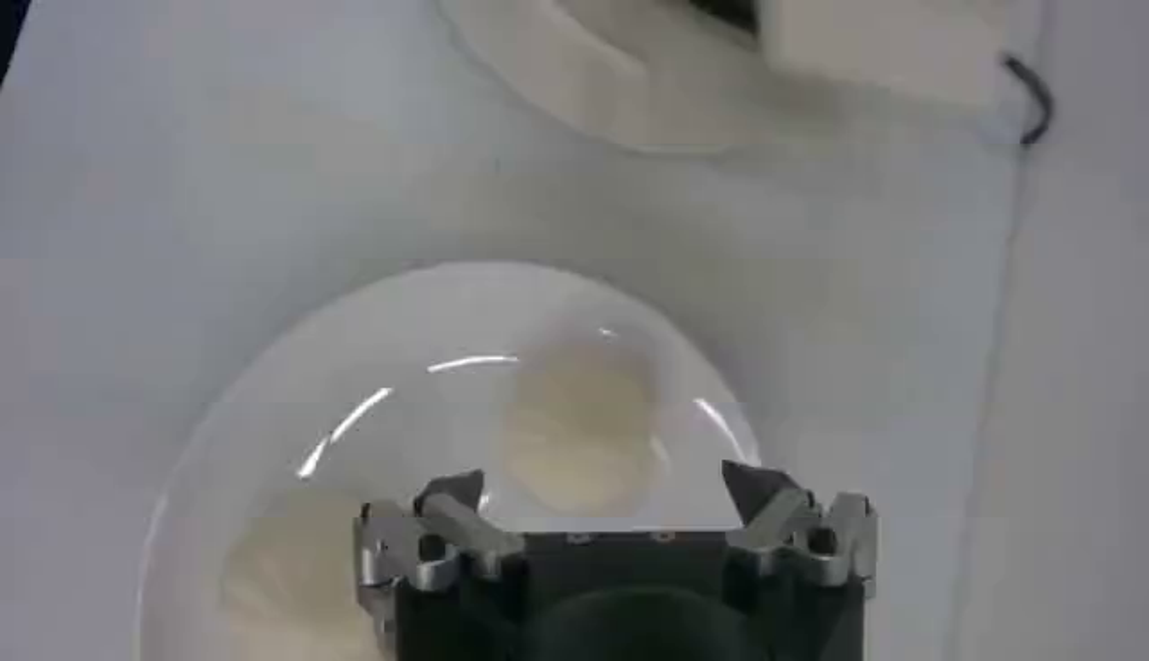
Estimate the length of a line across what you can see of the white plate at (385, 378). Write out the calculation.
Physical span ≈ 26.6 cm
Opposite edges: (161, 505), (708, 363)
Apparent span = √((708 - 161)² + (505 - 363)²) = 565 px
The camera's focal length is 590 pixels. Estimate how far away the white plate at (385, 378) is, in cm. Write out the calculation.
Depth = focal length · physical span / apparent span = 590 · 26.6 / 565 = 27.8 cm
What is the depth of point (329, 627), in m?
0.28
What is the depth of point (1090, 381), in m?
0.43
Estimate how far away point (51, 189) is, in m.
0.26
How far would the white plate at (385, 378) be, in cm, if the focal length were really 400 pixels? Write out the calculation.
Depth = focal length · physical span / apparent span = 400 · 26.6 / 565 = 18.8 cm
